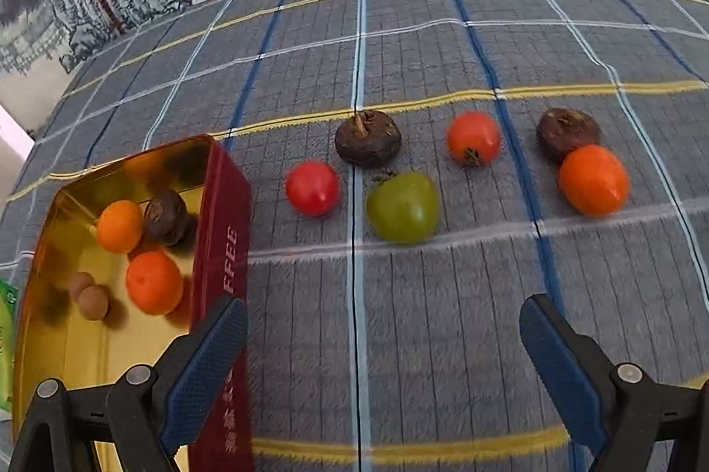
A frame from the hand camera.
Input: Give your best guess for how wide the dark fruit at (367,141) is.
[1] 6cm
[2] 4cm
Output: [2]
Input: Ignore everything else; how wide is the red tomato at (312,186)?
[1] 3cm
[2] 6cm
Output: [1]
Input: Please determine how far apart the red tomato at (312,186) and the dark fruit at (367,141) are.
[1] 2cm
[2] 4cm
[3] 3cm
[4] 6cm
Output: [2]
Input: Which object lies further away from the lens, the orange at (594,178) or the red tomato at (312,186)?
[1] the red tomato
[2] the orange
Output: [1]
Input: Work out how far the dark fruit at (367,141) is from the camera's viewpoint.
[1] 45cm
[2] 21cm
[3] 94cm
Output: [2]
